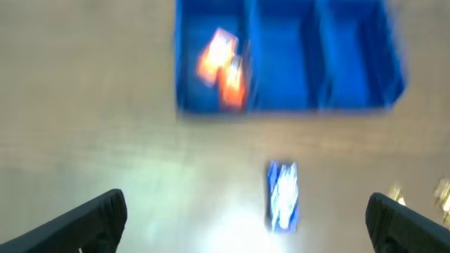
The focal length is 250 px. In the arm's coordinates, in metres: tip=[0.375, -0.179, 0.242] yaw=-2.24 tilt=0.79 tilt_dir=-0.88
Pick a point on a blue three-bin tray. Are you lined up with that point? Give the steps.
Blue three-bin tray: at (284, 53)
Spot straight below the gripper: (212, 196)
Gap right in the picture: about 0.098 m
Gap up in the picture: about 0.221 m
Picture right, in the arm's axes = (cos(yaw), sin(yaw)) = (cos(-2.24), sin(-2.24)) = (-0.620, -0.784)
Picture up, in the arm's axes = (-sin(yaw), cos(yaw)) = (0.784, -0.620)
Move = gap right * picture right + gap up * picture up = 0.098 * (-0.620, -0.784) + 0.221 * (0.784, -0.620) = (0.113, -0.214) m
Target = tip + move = (0.375, -0.179) + (0.113, -0.214) = (0.488, -0.393) m
Distance to move = sqrt(0.113^2 + (-0.214)^2) = 0.242 m
Lined up (within 0.02 m)? 0.242 >= 0.02, so no
